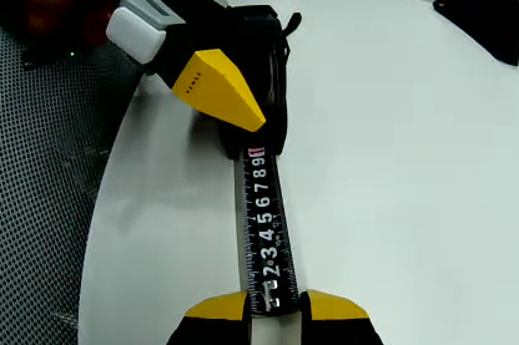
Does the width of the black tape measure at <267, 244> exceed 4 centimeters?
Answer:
no
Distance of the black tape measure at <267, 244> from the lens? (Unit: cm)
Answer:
12.1
